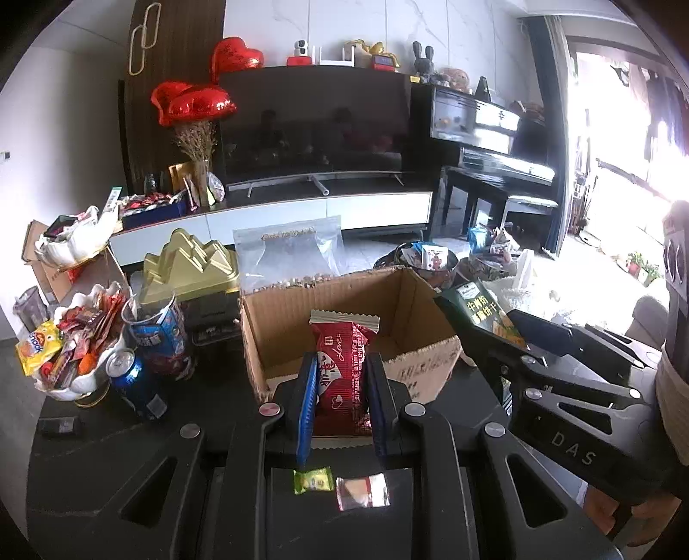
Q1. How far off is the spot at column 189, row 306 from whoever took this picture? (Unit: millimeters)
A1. 400 millimeters

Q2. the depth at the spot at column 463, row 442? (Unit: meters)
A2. 0.063 meters

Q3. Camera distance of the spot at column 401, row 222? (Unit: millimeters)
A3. 1548 millimeters

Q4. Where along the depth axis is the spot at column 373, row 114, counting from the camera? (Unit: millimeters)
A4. 1364 millimeters

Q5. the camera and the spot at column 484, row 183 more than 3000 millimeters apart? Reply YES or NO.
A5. NO

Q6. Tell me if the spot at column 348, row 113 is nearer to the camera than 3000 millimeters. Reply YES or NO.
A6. YES

